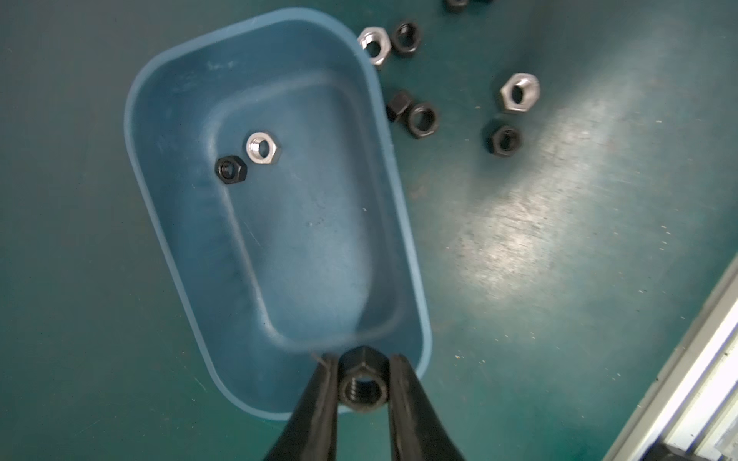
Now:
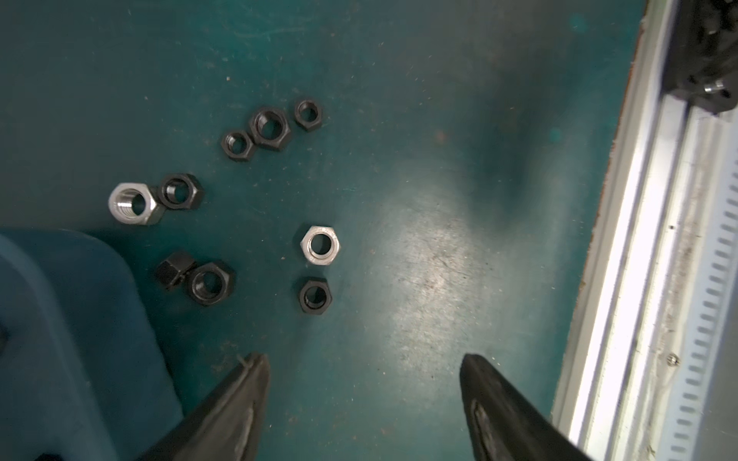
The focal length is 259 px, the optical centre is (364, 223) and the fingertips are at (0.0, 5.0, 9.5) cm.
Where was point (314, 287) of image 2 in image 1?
[507, 133]
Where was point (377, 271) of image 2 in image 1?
[561, 127]
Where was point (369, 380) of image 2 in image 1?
[536, 226]
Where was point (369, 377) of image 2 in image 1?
[537, 223]
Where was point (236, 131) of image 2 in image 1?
out of view
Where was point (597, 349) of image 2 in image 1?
out of view
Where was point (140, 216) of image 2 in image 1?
[375, 58]
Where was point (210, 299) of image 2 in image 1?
[423, 131]
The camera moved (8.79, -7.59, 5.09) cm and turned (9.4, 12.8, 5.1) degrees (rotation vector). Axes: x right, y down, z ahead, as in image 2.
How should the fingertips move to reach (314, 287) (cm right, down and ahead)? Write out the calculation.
Same point in image 1: (507, 133)
Lens distortion: small
Without the rotation = (507, 133) rotated by (-9.4, -12.8, -5.1) degrees = (429, 176)
Shift in x = 429 - 314 = 115 px
Pixels from centre = 429 - 364 = 65 px
Depth = (focal length * move right - pixels from centre * move ahead) / shift = (259 * 8.79 - 65 * 5.09) / 115 = (2276.61 - 330.85) / 115 = 1945.76 / 115 = 16.9 cm
Right of the camera: about -3.3 cm
Down from the camera: about 4.0 cm
Offset = (right, down, depth) - fingertips = (-3.3, 4.0, 16.9) - (0.0, 5.0, 9.5) = (-3.3, -1.0, 7.4) cm
Would closing now pinch that exact spot? no
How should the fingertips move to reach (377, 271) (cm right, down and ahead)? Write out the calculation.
Same point in image 1: (561, 127)
Lens distortion: small, but non-square pixels can throw off triangulation
Depth: about 18.3 cm
Right of the camera: about 0.9 cm
Down from the camera: about 3.2 cm
Offset = (right, down, depth) - fingertips = (0.9, 3.2, 18.3) - (0.0, 5.0, 9.5) = (0.9, -1.8, 8.8) cm
Would closing now pinch that exact spot? no
